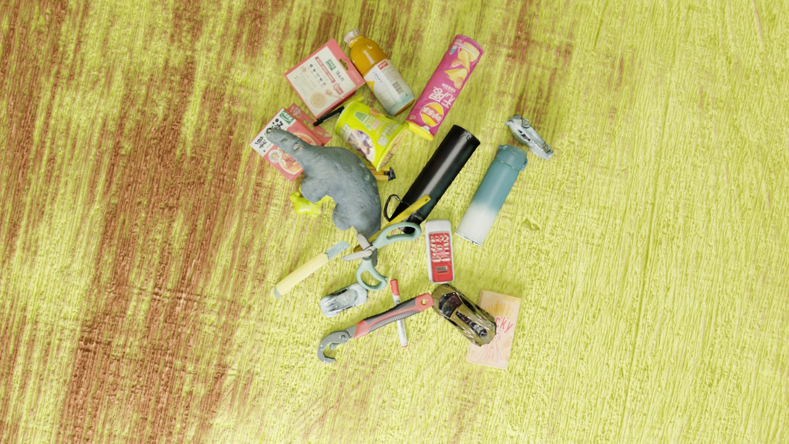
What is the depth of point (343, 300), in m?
1.170
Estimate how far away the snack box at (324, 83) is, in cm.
116.1
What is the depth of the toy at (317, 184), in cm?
113.1
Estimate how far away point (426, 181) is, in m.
1.128
